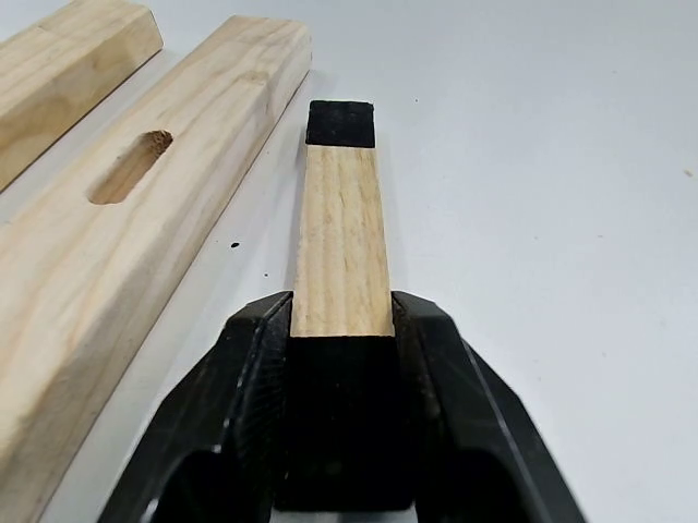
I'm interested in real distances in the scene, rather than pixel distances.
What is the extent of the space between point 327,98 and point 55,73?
0.382 feet

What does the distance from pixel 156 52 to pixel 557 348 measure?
0.240 meters

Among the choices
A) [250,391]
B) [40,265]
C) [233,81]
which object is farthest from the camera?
[233,81]

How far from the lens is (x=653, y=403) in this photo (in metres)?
0.098

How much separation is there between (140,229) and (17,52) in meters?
0.132

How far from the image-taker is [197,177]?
10.6cm

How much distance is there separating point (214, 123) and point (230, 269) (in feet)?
0.177

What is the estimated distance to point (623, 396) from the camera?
99 millimetres

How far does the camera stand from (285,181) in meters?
0.139

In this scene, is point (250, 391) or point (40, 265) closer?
point (250, 391)

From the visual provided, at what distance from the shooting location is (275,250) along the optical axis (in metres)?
0.121

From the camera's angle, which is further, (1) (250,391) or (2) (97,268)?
(2) (97,268)

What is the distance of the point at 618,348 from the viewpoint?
0.107m

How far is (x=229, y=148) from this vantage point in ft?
0.392

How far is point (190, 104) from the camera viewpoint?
4.97 inches

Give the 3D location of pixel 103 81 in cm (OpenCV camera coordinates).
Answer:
(-11.4, -9.6, 15.6)

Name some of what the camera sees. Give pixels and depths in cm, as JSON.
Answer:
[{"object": "crossbar", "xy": [340, 233], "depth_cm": 10.4}]

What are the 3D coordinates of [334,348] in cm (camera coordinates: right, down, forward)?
(-0.3, 1.7, 8.4)
